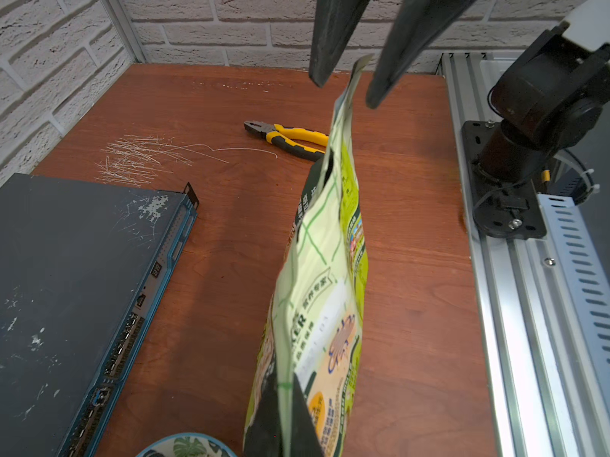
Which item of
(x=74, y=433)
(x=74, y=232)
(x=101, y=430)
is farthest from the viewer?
(x=74, y=232)

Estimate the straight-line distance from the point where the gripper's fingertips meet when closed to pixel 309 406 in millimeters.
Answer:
21

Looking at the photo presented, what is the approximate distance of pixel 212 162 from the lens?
41.9 centimetres

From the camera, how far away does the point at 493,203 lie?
0.356 meters

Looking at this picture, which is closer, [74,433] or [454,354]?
[74,433]

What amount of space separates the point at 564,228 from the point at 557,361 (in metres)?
0.163

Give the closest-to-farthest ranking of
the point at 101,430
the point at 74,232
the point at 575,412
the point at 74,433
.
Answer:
the point at 74,433, the point at 101,430, the point at 575,412, the point at 74,232

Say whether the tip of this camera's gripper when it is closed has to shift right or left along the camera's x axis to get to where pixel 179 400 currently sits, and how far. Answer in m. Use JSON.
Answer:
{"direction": "left", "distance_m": 0.119}

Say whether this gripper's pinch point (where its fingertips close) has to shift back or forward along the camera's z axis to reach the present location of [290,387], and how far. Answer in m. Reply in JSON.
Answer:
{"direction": "back", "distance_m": 0.030}

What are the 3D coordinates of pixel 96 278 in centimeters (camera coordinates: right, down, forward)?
(-23.1, 5.1, 26.3)

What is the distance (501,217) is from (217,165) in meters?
0.407

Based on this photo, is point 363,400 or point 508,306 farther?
point 508,306

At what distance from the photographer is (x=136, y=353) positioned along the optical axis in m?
0.262

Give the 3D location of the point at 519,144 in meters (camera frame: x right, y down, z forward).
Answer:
(0.250, -0.092, 0.326)

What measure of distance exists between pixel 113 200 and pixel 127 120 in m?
0.260

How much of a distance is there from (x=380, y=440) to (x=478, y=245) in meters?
0.242

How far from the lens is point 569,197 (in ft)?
1.270

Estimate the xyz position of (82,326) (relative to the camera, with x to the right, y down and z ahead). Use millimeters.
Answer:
(-224, 93, 237)

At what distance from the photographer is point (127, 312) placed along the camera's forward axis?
24.4 centimetres

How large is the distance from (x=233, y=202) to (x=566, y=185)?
470 millimetres

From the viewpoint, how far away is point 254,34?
0.550m

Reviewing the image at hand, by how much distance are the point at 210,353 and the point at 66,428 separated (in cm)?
12.7

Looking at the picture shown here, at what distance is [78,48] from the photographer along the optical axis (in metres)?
0.489

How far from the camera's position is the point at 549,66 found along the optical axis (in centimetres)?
27.5

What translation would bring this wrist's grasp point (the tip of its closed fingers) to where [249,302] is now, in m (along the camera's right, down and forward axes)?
(-0.058, 0.030, 0.203)

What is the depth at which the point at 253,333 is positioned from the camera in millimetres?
279
